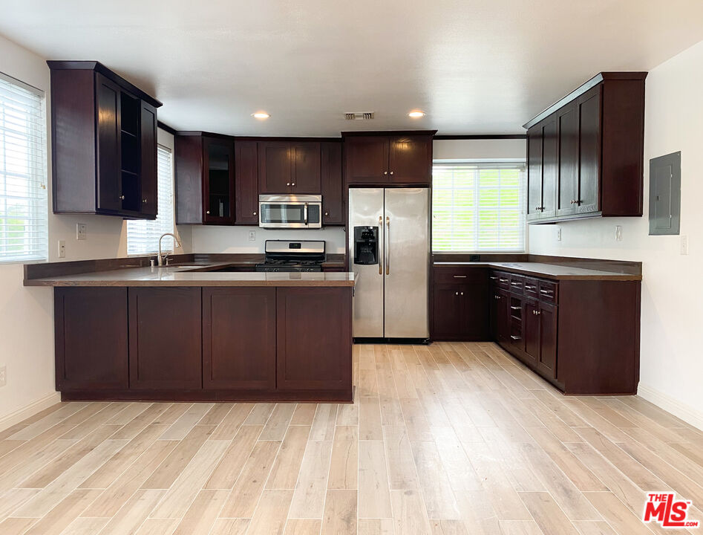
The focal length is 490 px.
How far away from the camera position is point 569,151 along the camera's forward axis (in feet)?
14.0

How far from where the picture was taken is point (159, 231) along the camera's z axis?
534 centimetres

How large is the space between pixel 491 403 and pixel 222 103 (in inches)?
134

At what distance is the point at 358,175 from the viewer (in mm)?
5547

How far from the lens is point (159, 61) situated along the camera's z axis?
134 inches

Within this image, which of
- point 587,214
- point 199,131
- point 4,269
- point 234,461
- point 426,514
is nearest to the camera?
point 426,514

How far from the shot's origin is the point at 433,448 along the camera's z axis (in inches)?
107

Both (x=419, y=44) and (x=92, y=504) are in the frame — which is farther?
(x=419, y=44)

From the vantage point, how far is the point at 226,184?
5867 mm

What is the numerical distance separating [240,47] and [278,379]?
2.25 m

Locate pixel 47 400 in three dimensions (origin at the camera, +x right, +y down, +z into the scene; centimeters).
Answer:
(-211, 93, 341)

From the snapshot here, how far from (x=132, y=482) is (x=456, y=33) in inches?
118

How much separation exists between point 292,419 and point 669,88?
11.3ft

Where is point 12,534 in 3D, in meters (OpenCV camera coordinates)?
(-1.31, 1.03, 1.90)

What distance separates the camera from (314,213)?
593 cm

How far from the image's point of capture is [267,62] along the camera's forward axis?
11.2 ft

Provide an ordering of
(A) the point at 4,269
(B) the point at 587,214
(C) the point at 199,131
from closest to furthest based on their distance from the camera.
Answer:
(A) the point at 4,269 < (B) the point at 587,214 < (C) the point at 199,131

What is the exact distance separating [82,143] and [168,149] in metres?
2.09

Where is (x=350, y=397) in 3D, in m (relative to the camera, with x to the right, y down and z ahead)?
(-0.01, 0.93, 3.52)

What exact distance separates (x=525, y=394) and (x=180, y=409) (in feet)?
8.27

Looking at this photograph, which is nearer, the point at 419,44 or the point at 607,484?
the point at 607,484

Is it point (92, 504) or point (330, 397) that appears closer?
point (92, 504)

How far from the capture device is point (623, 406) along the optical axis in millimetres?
3465
